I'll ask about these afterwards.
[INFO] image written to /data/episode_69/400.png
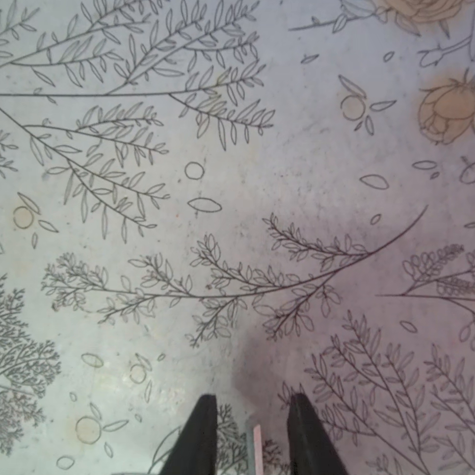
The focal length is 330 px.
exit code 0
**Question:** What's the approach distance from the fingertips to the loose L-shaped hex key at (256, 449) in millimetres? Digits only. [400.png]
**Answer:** 5

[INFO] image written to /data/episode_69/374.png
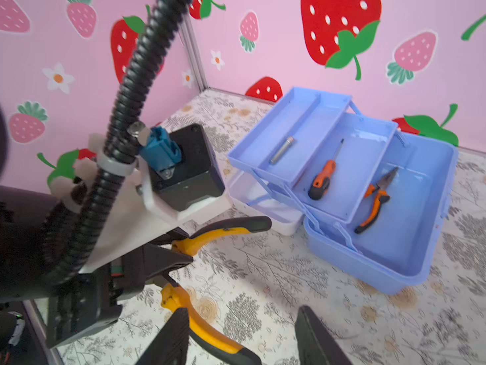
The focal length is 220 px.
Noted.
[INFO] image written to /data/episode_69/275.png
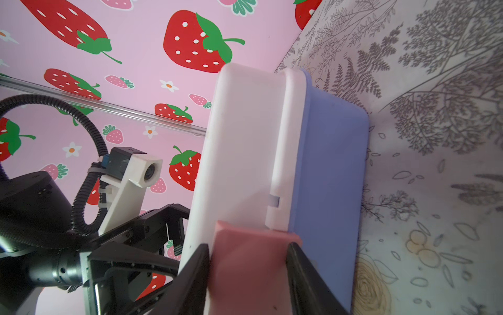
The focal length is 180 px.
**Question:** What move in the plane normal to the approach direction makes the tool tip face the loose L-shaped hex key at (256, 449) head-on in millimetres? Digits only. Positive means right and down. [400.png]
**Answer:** (+2, +24)

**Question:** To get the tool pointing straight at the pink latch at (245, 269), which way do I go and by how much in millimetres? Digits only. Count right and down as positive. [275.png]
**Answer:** (-1, +4)

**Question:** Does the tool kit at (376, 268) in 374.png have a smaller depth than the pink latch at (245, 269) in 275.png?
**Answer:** no

